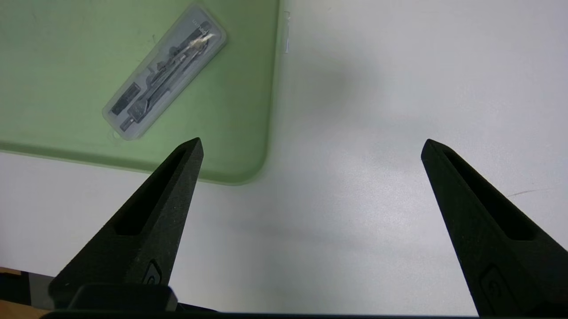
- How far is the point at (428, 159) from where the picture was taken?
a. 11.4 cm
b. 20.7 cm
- a
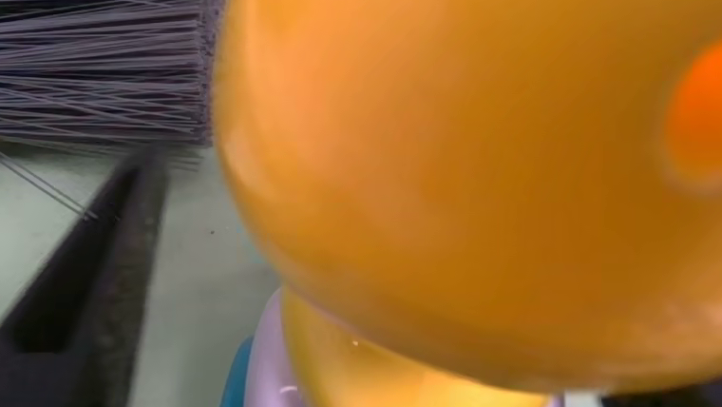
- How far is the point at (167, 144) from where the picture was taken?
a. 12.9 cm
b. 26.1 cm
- a
